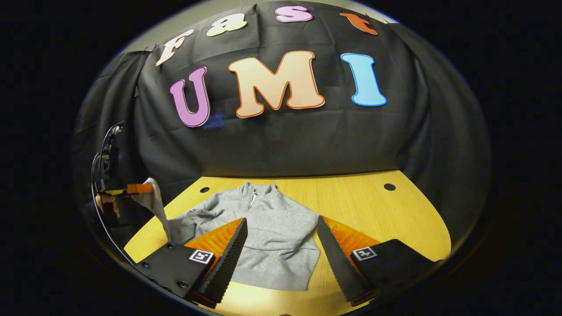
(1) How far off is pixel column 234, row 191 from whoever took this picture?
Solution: around 546 mm
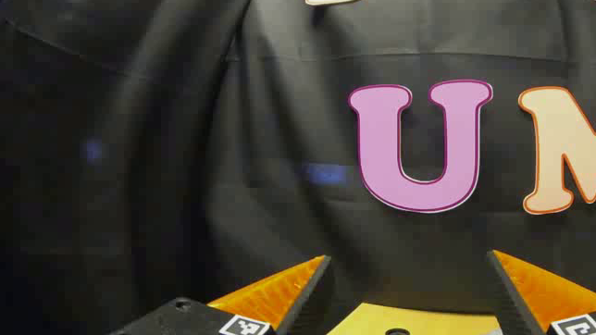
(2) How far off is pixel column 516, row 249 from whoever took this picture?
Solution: around 505 mm
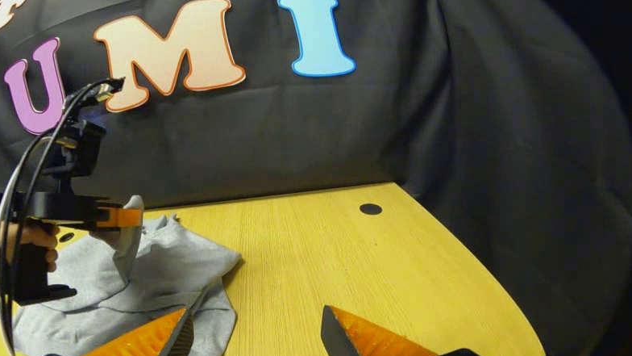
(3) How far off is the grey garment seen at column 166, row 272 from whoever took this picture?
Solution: around 348 mm
